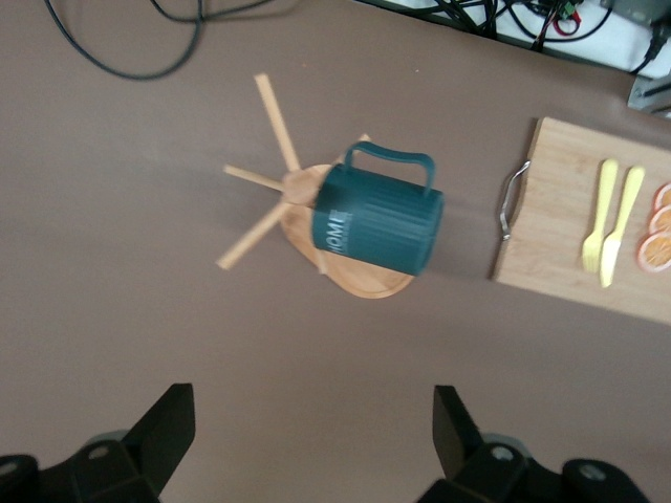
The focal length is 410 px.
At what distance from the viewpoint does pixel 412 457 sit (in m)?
0.625

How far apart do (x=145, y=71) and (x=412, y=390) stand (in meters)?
0.591

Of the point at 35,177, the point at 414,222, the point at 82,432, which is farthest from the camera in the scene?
the point at 82,432

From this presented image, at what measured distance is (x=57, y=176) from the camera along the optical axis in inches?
21.83

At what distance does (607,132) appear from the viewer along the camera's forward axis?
0.582 metres

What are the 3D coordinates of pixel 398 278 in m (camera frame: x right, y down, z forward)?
(0.086, 0.032, 0.583)

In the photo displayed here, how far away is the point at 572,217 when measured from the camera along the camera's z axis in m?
0.578

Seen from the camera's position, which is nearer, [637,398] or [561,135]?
[561,135]

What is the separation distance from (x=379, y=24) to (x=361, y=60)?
0.054 metres

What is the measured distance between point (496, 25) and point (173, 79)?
1.491ft

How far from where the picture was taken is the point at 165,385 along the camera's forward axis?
0.594 meters

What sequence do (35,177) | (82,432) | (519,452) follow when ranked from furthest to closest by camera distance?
(82,432)
(35,177)
(519,452)

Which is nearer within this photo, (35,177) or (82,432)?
(35,177)

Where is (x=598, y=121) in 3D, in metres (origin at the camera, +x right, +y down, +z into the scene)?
(0.374, -0.195, 0.580)

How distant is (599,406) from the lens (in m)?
0.631

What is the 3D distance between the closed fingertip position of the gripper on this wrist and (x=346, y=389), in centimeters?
46.5

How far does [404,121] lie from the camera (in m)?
0.569

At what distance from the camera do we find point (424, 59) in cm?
56.1

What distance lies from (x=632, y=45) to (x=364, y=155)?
421mm

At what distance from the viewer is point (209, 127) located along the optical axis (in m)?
0.558

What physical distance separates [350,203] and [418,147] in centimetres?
29.0

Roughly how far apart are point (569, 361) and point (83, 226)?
743 mm

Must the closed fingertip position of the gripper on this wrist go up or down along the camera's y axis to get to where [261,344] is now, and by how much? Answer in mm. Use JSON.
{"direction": "down", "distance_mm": 67}

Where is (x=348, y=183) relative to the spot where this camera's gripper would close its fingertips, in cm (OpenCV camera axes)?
(1.8, -12.1, 17.0)

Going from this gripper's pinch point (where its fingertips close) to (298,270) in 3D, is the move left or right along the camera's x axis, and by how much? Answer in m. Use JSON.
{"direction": "left", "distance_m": 0.048}

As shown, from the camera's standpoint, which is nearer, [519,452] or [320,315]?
[519,452]

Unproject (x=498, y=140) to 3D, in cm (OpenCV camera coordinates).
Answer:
(22.8, -16.5, 57.8)
